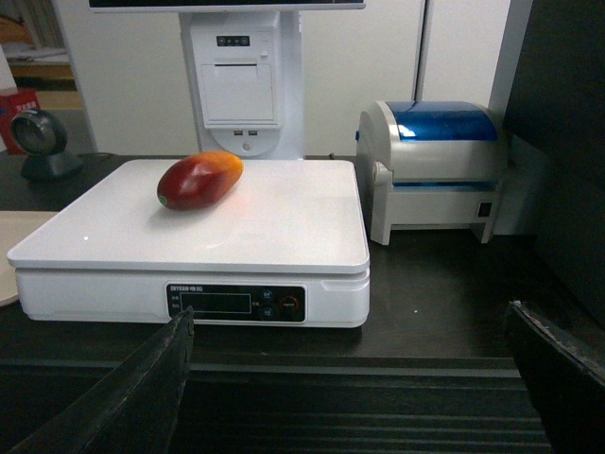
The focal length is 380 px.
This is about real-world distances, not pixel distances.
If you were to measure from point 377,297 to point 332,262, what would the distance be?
0.12 m

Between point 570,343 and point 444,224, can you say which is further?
point 444,224

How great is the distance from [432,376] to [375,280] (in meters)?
0.14

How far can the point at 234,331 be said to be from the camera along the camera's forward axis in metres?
0.40

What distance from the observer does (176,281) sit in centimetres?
35.9

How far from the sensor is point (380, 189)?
0.50m

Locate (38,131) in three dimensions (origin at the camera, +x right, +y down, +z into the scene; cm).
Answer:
(-52.0, -20.1, 73.2)

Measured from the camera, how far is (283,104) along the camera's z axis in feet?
1.97

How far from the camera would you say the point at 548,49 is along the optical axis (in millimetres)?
395

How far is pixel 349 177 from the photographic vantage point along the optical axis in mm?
532

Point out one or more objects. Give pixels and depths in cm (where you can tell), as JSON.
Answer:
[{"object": "mango", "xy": [199, 181], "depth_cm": 41.7}, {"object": "scale", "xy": [285, 228]}]

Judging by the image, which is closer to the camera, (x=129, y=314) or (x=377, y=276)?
(x=129, y=314)

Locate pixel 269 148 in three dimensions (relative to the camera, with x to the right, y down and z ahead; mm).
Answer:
(-67, -149, 656)

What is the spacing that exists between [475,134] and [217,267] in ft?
1.16

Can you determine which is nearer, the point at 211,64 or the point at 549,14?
the point at 549,14

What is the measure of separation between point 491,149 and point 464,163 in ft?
0.12

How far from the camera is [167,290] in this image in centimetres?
36.1

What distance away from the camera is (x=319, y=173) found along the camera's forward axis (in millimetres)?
545
